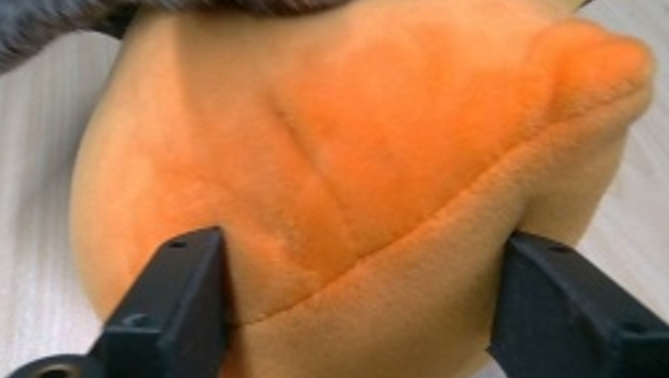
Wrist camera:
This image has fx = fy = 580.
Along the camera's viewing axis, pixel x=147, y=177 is 9.8 cm out.
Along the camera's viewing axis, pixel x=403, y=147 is 8.8 cm out.
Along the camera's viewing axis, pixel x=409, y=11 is 11.0 cm out.
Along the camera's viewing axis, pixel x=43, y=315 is 16.5 cm out.
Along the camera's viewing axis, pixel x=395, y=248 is 8.8 cm out.
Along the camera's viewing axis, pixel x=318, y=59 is 10.9 cm out.
